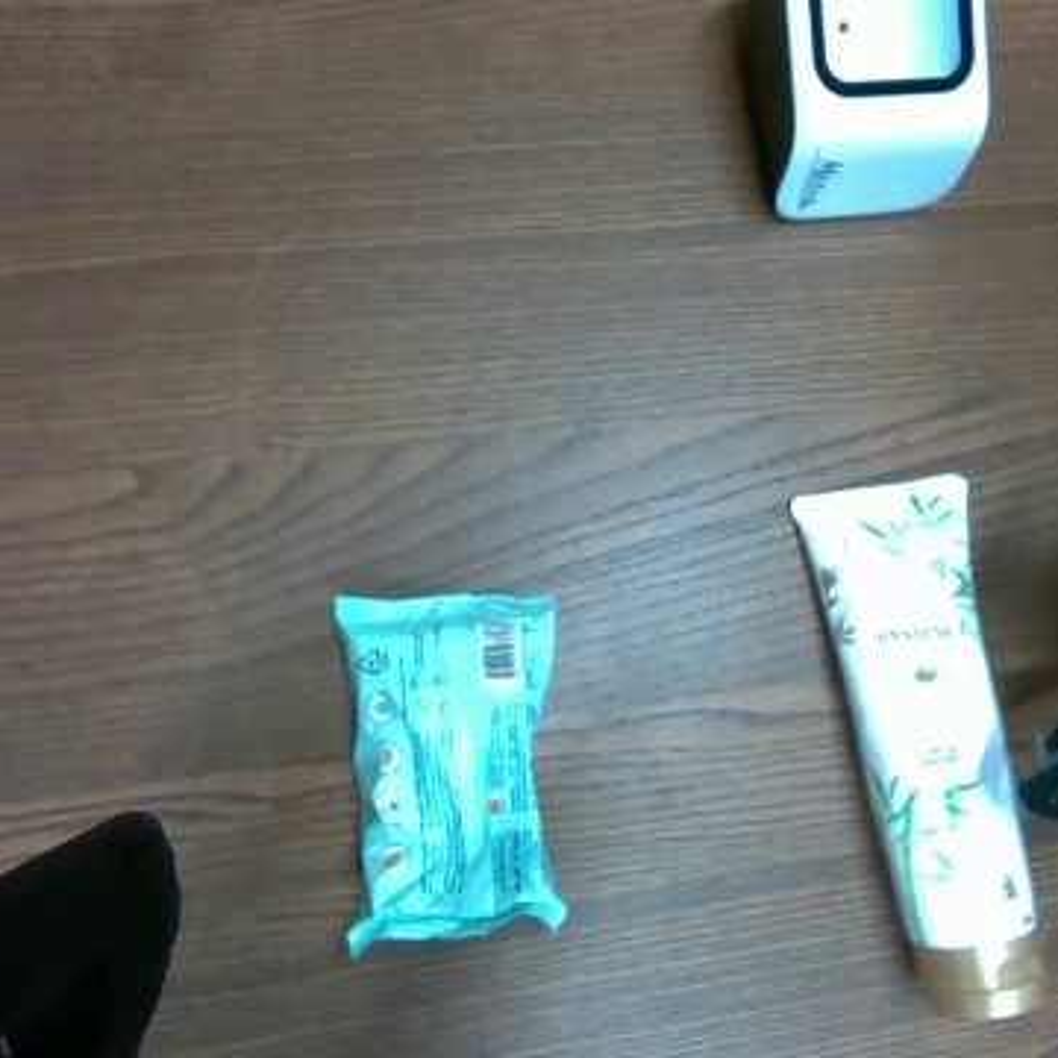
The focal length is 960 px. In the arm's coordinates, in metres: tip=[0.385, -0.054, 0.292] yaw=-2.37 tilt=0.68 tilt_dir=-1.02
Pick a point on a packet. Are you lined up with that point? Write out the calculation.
Packet: pixel (451, 771)
Where the gripper would land, going straight down: (524, 768)
Offset right in the picture ~ -0.028 m
Offset up in the picture ~ -0.001 m
Picture right, in the arm's axes = (cos(yaw), sin(yaw)) = (cos(-2.37), sin(-2.37)) = (-0.717, -0.697)
Picture up, in the arm's axes = (-sin(yaw), cos(yaw)) = (0.697, -0.717)
Move = offset right * picture right + offset up * picture up = -0.028 * (-0.717, -0.697) + (-0.001) * (0.697, -0.717) = (0.019, 0.020) m
New position = tip + move = (0.385, -0.054) + (0.019, 0.020) = (0.404, -0.034) m
Distance to move = sqrt(0.019**2 + 0.020**2) = 0.028 m
Lined up (within 0.02 m)? 0.028 >= 0.02, so no
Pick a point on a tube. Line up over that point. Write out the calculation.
Tube: pixel (921, 733)
Where the gripper would land, going straight down: (524, 768)
Offset right in the picture ~ 0.158 m
Offset up in the picture ~ 0.015 m
Picture right, in the arm's axes = (cos(yaw), sin(yaw)) = (cos(-2.37), sin(-2.37)) = (-0.717, -0.697)
Picture up, in the arm's axes = (-sin(yaw), cos(yaw)) = (0.697, -0.717)
Move = offset right * picture right + offset up * picture up = 0.158 * (-0.717, -0.697) + 0.015 * (0.697, -0.717) = (-0.103, -0.121) m
New position = tip + move = (0.385, -0.054) + (-0.103, -0.121) = (0.282, -0.175) m
Distance to move = sqrt((-0.103)**2 + (-0.121)**2) = 0.159 m
Lined up before moving (within 0.02 m)? 0.159 >= 0.02, so no
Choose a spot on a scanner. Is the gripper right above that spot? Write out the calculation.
Scanner: pixel (874, 86)
Where the gripper would land, going straight down: (524, 768)
Offset right in the picture ~ 0.128 m
Offset up in the picture ~ 0.275 m
Picture right, in the arm's axes = (cos(yaw), sin(yaw)) = (cos(-2.37), sin(-2.37)) = (-0.717, -0.697)
Picture up, in the arm's axes = (-sin(yaw), cos(yaw)) = (0.697, -0.717)
Move = offset right * picture right + offset up * picture up = 0.128 * (-0.717, -0.697) + 0.275 * (0.697, -0.717) = (0.100, -0.286) m
New position = tip + move = (0.385, -0.054) + (0.100, -0.286) = (0.485, -0.340) m
Distance to move = sqrt(0.100**2 + (-0.286)**2) = 0.303 m
Lined up (within 0.02 m)? 0.303 >= 0.02, so no
